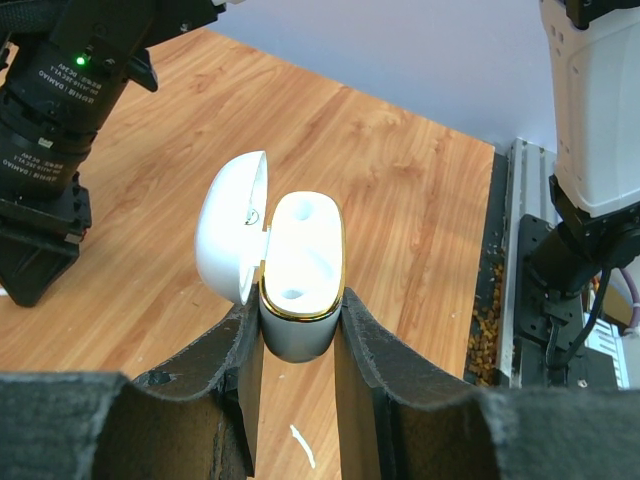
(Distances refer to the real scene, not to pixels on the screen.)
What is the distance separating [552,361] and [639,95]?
0.246m

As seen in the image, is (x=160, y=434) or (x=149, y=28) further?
(x=149, y=28)

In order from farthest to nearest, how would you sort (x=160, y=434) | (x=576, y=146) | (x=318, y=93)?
(x=318, y=93)
(x=576, y=146)
(x=160, y=434)

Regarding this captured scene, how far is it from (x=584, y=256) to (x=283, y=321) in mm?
433

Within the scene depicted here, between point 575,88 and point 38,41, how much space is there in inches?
13.49

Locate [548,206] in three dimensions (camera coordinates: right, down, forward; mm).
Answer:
(318, -47, 612)

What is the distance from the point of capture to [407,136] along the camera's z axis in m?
0.648

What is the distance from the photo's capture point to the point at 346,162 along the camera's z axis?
56.6 centimetres

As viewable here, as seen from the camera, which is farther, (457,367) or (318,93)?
(318,93)

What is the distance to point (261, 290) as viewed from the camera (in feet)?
0.361

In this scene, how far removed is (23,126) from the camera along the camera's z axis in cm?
24.3

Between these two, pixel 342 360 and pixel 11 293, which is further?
pixel 11 293

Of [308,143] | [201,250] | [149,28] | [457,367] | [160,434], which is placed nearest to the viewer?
[160,434]

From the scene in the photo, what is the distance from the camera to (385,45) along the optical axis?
0.697 metres

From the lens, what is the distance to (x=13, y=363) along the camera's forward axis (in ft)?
0.990

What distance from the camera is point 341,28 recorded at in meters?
0.702

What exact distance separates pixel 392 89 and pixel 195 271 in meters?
0.505

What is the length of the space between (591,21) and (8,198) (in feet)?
1.215

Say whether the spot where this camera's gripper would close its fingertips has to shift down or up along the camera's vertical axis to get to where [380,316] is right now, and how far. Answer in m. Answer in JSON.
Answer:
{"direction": "down", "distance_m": 0.054}

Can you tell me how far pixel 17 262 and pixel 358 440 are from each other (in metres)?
0.309

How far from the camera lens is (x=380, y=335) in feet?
0.334

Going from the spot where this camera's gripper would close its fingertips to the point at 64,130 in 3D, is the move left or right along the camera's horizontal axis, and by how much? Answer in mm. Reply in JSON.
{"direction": "left", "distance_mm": 146}

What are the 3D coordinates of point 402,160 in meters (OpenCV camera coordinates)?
(0.113, -0.109, 0.599)

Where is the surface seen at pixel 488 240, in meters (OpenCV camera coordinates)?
(0.207, 0.001, 0.538)

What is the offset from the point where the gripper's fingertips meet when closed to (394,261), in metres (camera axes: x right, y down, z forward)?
(0.085, 0.004, 0.316)

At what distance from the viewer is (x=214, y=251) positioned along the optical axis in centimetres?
10.0

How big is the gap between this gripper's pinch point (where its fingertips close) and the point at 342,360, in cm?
4.5
